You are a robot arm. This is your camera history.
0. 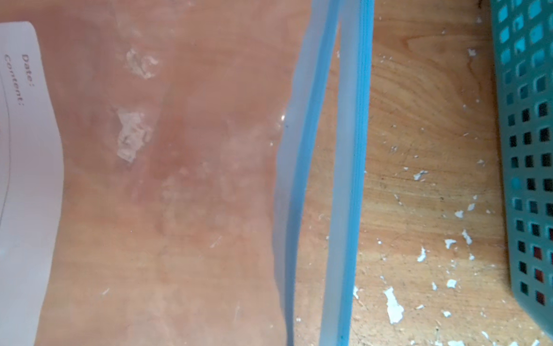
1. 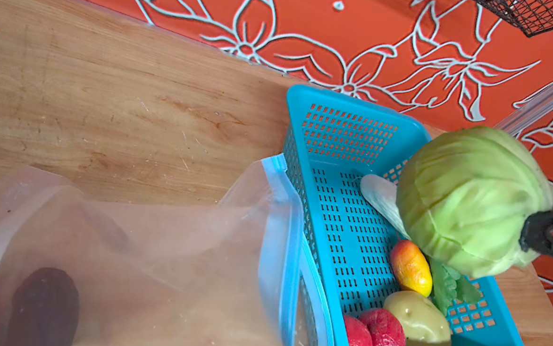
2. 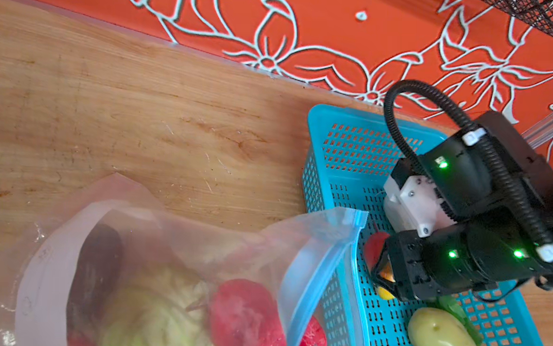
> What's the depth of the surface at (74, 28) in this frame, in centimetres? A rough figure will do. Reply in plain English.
Looking through the camera, the surface at (74, 28) is about 47 centimetres away.
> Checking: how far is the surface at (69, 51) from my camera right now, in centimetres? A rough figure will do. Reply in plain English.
In this image, the depth of the surface at (69, 51) is roughly 45 centimetres.
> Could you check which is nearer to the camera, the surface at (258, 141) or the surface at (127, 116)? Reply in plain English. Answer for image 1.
Of the surface at (258, 141) and the surface at (127, 116), the camera is closer to the surface at (127, 116).
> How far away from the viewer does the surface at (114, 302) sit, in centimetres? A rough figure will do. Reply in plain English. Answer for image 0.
The surface at (114, 302) has a depth from the camera of 18 centimetres.
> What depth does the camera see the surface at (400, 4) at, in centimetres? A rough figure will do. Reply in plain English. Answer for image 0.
Relative to the camera, the surface at (400, 4) sits at a depth of 19 centimetres.
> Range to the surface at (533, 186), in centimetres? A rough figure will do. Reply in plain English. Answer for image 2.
Relative to the camera, the surface at (533, 186) sits at a depth of 22 centimetres.
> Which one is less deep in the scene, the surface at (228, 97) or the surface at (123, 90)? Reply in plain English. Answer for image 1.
Between the surface at (228, 97) and the surface at (123, 90), the one more in the foreground is the surface at (123, 90).
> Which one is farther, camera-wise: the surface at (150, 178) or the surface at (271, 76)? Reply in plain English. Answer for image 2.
Between the surface at (150, 178) and the surface at (271, 76), the more distant from the lens is the surface at (271, 76).
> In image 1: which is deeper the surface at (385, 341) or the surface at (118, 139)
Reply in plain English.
Of the surface at (385, 341) and the surface at (118, 139), the more remote from the camera is the surface at (118, 139).
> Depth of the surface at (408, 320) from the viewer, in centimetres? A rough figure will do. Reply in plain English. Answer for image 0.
Looking through the camera, the surface at (408, 320) is about 19 centimetres away.
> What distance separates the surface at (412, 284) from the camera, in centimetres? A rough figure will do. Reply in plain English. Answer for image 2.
The depth at the surface at (412, 284) is 31 centimetres.
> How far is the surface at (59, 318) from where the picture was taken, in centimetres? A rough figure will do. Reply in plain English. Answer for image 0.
The surface at (59, 318) lies at roughly 18 centimetres from the camera.
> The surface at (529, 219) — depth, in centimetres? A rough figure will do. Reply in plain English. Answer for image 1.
The surface at (529, 219) lies at roughly 19 centimetres from the camera.
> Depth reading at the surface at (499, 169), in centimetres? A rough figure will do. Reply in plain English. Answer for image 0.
The camera is separated from the surface at (499, 169) by 19 centimetres.
